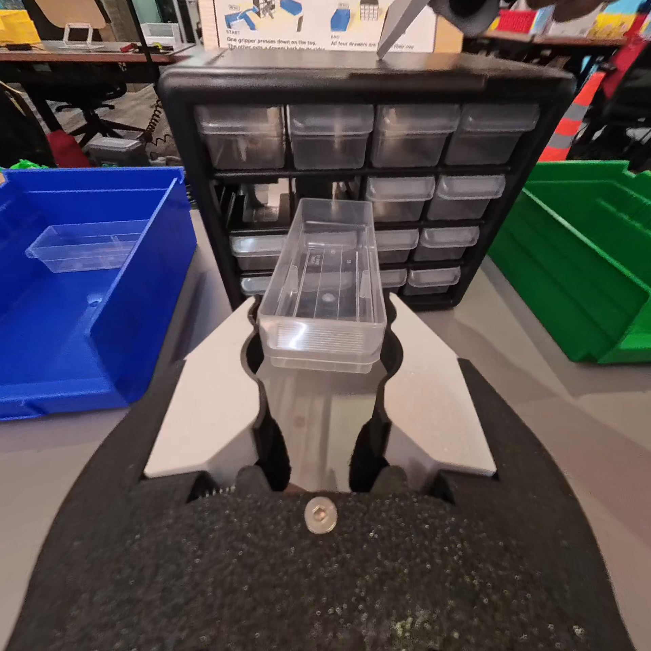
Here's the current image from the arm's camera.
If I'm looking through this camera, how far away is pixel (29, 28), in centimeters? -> roughly 174 centimeters
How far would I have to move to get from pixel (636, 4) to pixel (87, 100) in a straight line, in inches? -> roughly 229 inches
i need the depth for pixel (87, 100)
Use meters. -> roughly 2.06 meters
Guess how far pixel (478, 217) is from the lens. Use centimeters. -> roughly 26 centimeters
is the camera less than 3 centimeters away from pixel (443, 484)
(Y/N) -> N
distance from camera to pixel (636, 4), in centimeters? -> roughly 313 centimeters
